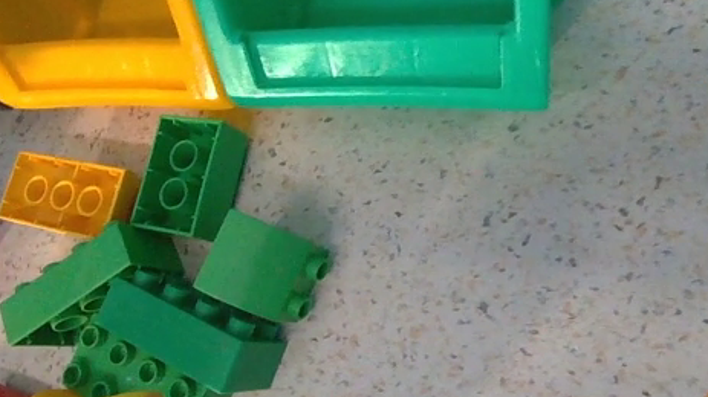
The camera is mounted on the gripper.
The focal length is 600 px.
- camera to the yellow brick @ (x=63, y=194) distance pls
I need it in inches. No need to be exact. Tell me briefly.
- Around 10 inches.
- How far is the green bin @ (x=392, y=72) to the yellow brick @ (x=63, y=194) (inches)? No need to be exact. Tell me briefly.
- Roughly 6 inches.
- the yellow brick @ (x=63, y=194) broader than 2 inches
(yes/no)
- No
